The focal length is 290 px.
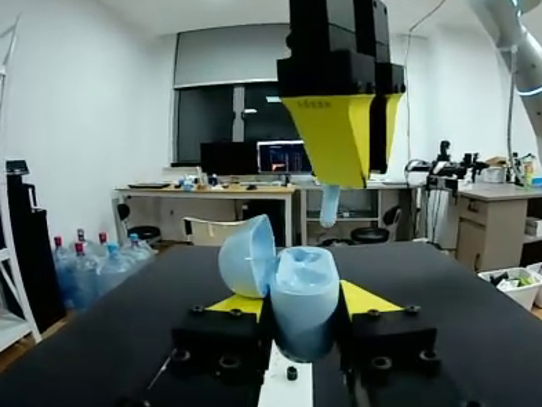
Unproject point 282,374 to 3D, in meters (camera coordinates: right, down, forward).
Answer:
(0.007, 0.178, 0.264)

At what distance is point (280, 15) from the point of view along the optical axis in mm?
2549

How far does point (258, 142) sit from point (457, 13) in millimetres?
2451

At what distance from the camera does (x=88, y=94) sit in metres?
2.022

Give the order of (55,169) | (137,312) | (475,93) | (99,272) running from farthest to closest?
1. (475,93)
2. (55,169)
3. (99,272)
4. (137,312)

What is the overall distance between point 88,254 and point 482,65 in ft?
13.102

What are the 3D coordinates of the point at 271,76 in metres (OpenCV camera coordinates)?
(-0.020, -1.354, 2.908)

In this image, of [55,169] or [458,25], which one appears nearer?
[55,169]

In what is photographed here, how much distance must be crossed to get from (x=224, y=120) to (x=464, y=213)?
2541 mm

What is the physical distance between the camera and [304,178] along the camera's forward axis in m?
2.755

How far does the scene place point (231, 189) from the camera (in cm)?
243.1

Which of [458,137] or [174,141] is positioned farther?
[174,141]

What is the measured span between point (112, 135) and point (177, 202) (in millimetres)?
1004

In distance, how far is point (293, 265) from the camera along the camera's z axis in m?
0.107

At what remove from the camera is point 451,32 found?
231.5 centimetres

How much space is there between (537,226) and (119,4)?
3.956 metres

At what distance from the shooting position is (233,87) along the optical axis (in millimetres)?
3045

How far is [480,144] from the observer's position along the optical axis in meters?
2.461

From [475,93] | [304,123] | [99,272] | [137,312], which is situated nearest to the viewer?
[304,123]

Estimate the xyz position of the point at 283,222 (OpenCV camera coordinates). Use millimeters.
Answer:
(110, 174, 2610)

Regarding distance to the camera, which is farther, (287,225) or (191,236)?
(287,225)

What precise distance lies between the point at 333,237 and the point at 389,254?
2.125m

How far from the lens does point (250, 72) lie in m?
2.927
